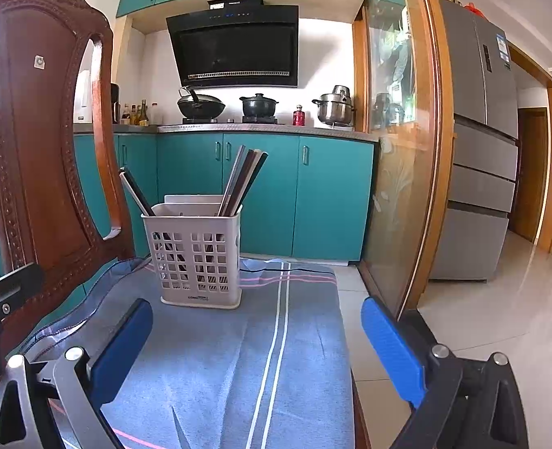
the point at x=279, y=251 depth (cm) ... 151.5
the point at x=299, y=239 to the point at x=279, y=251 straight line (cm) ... 14.0
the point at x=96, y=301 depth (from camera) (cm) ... 32.9
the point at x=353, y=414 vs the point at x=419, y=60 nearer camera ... point at x=353, y=414
